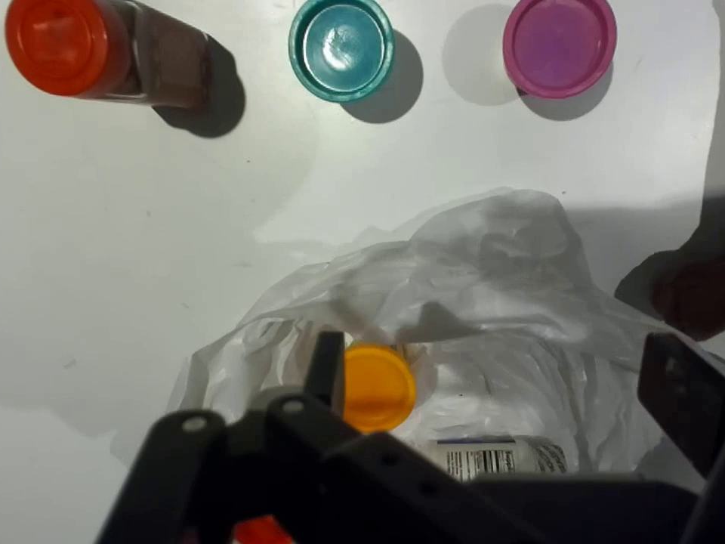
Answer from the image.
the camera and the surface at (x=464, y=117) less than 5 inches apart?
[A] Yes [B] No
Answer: B
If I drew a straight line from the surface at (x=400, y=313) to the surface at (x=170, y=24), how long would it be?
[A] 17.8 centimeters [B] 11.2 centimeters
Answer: A
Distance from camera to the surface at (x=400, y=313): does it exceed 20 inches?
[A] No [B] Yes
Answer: A
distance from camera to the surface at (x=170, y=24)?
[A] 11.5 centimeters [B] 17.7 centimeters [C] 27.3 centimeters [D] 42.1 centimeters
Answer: C
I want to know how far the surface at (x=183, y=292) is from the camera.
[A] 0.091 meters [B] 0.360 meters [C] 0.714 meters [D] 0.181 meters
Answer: B
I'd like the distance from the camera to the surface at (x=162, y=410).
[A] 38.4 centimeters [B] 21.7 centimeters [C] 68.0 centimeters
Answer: A
